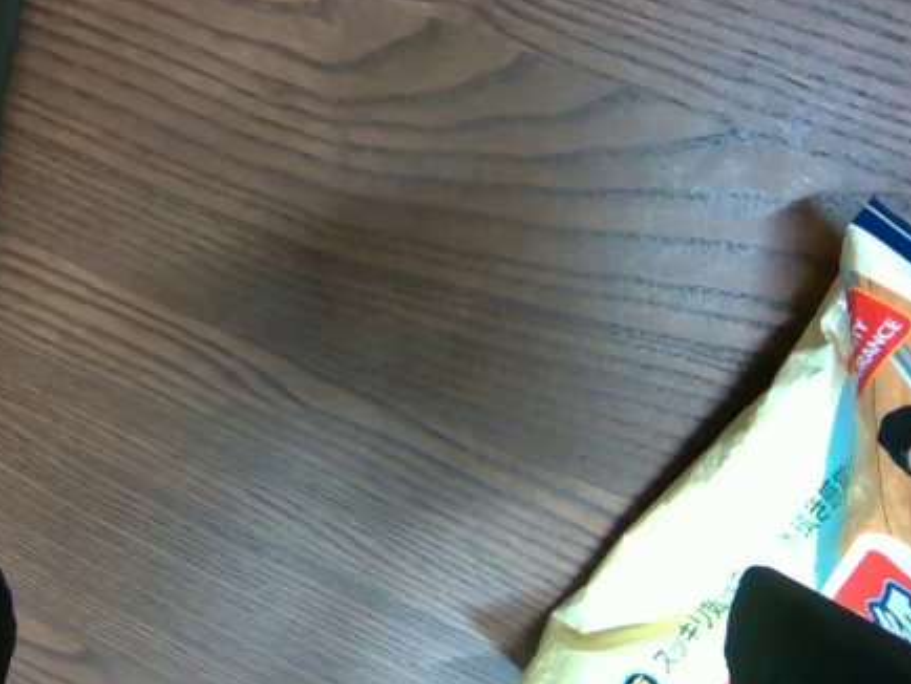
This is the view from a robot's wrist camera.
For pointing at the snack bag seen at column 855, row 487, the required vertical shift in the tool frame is down.
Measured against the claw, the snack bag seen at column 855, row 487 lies right.
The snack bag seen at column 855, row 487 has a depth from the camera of 182 mm.
